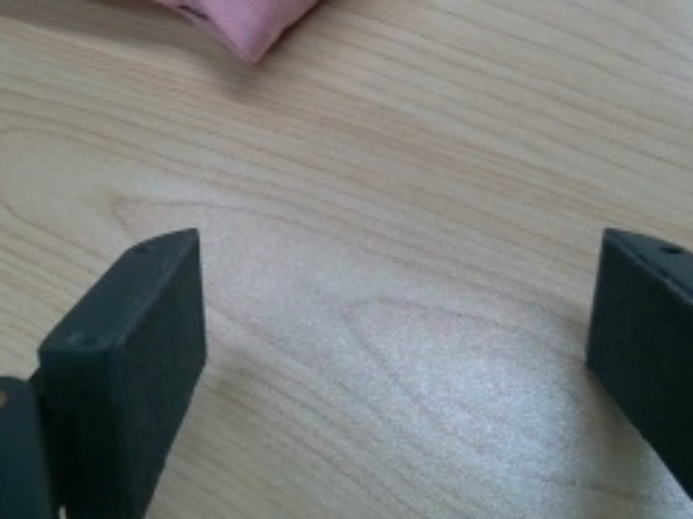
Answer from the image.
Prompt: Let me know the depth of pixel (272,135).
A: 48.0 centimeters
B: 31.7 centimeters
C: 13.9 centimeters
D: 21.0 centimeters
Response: C

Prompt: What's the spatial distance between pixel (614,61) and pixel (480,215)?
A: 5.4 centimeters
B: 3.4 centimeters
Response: A

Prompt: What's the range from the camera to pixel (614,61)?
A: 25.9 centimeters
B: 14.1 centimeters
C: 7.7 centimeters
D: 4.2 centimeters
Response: B

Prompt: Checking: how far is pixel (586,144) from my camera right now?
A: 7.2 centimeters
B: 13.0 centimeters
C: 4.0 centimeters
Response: B

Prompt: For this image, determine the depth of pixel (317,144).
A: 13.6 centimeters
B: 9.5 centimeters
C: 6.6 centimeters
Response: A

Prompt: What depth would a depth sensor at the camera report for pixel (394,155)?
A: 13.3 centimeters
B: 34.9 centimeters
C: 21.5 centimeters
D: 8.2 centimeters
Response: A

